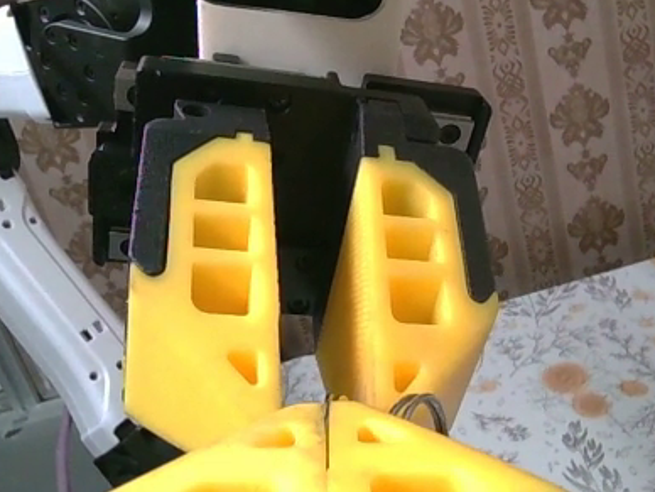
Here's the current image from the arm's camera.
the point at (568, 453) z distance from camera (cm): 52.1
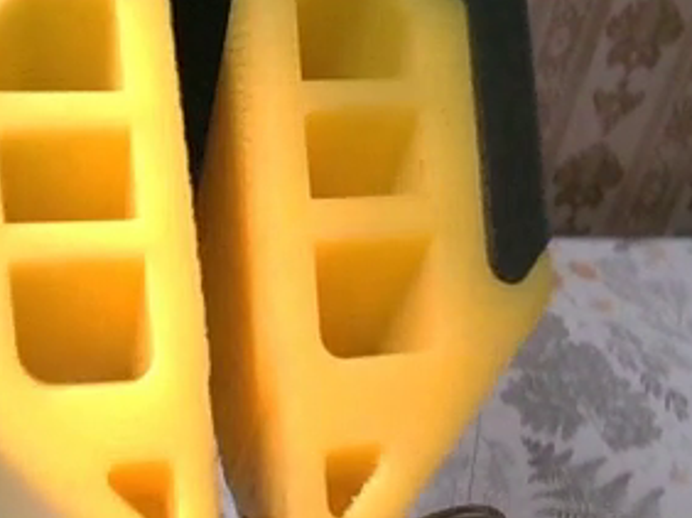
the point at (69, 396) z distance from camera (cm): 7.2
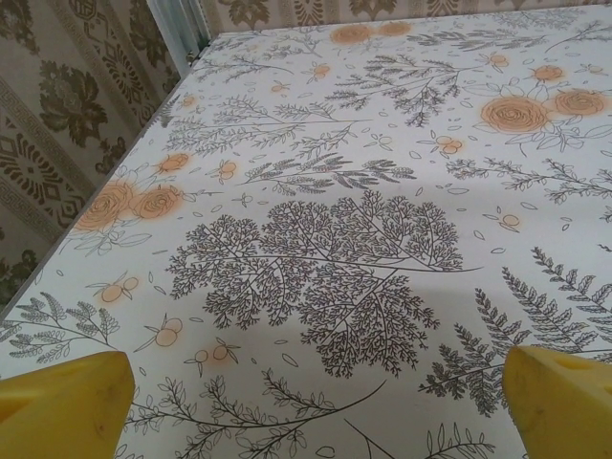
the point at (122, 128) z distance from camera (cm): 37.8
